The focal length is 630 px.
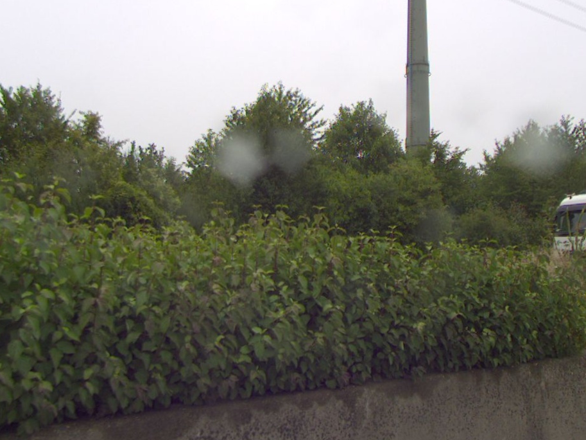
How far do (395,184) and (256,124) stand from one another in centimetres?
777

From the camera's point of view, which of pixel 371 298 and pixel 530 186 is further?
pixel 530 186

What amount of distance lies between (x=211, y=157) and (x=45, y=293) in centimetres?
3172

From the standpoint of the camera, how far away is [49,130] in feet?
94.8

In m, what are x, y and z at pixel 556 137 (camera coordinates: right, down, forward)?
(16.62, -4.99, 41.13)

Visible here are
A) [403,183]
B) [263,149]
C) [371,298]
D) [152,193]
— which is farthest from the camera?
[403,183]

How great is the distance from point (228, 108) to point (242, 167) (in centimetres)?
992

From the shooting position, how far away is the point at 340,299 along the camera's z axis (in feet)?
9.82

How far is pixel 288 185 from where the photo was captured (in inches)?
1133

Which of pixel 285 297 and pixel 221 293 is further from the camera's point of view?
pixel 285 297

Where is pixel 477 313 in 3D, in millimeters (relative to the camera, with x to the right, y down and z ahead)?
(947, 463, 3303)

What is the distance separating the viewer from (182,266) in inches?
113

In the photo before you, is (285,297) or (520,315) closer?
(285,297)

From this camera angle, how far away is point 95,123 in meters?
30.9

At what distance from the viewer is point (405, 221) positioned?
31558mm

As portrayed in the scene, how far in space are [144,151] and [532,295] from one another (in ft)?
93.1

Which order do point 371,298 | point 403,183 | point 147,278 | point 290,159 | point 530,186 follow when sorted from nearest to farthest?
point 147,278, point 371,298, point 290,159, point 403,183, point 530,186

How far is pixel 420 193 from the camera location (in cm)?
3112

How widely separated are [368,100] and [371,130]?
2012 millimetres

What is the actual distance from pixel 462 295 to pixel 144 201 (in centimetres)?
2150

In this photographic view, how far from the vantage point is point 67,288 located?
2.45 metres

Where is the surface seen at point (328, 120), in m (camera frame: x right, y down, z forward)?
(2.43, -6.74, 44.84)

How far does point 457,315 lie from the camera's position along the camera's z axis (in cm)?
328
